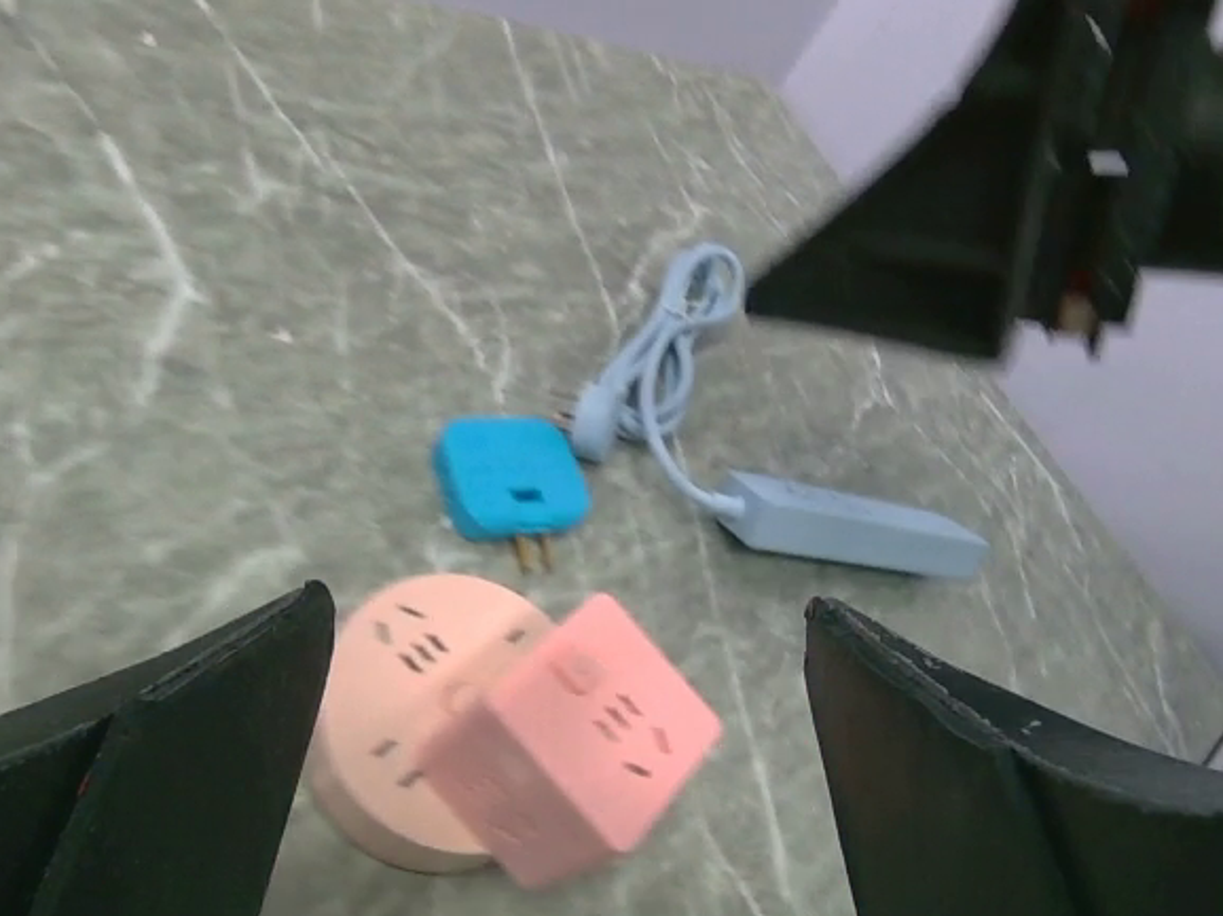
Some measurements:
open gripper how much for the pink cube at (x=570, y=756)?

3.2in.

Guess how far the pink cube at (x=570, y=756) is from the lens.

9.0in.

